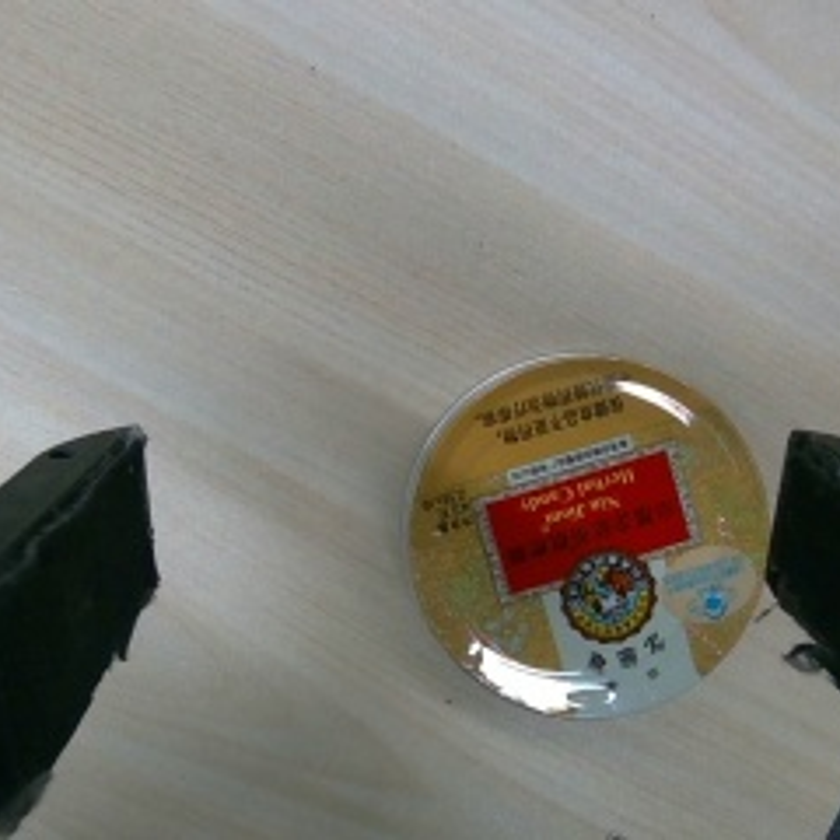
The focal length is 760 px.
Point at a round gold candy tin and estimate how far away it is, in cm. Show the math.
Location: (589, 526)
Edges: (588, 358), (588, 715)
Apparent size = 715 - 358 = 357 px
Real size ≈ 6.9 cm
Distance from the camera = focal length × real size / apparent size = 760 × 6.9 / 357 = 14.7 cm
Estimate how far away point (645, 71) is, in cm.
16.7
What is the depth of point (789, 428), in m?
0.170
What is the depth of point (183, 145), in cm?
16.4
